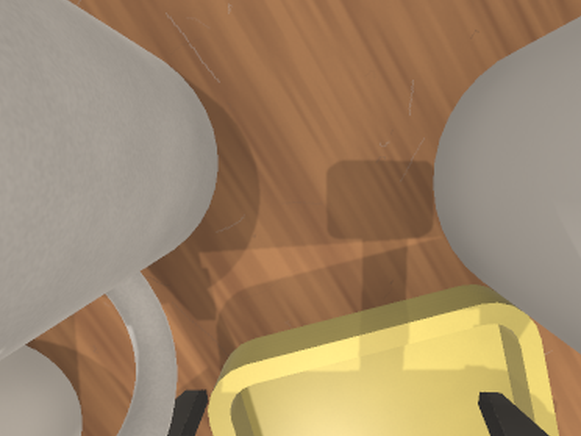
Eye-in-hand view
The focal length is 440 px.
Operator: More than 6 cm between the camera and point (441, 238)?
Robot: yep
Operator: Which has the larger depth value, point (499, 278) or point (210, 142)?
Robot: point (210, 142)
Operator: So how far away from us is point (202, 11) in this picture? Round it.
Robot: 14 cm
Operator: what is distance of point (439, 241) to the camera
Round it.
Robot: 14 cm
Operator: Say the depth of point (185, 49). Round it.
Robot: 14 cm
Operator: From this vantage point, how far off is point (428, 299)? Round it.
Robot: 14 cm
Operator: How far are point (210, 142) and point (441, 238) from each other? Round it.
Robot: 8 cm
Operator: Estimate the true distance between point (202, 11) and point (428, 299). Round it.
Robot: 11 cm
